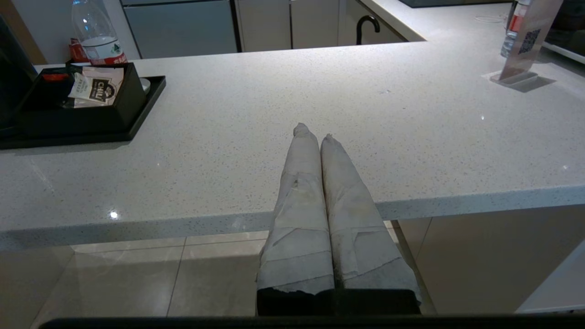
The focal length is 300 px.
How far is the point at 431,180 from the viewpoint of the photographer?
394 mm

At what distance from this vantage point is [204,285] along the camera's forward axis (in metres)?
1.254

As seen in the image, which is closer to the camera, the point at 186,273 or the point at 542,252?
the point at 542,252

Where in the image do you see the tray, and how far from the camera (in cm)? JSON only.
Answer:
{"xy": [140, 118], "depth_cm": 52.4}

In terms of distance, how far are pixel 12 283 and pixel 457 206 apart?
1.453m

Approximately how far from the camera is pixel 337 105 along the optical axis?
558 mm

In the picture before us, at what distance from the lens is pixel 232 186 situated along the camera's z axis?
0.398 m

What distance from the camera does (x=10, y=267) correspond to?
1.054 m

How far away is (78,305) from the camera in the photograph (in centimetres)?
119.8

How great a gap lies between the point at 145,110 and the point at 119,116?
7.2cm

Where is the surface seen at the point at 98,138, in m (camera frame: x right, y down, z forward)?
(-0.325, -0.045, 0.482)

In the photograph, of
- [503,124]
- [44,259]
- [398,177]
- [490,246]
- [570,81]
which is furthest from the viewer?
[44,259]

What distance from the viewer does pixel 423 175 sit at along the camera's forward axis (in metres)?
0.402

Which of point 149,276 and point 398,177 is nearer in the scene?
point 398,177

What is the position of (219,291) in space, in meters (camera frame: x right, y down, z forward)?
(-0.319, 0.528, 1.236)

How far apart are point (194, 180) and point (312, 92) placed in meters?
0.310

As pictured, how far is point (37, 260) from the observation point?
3.807ft

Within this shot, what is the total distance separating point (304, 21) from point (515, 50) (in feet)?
5.330
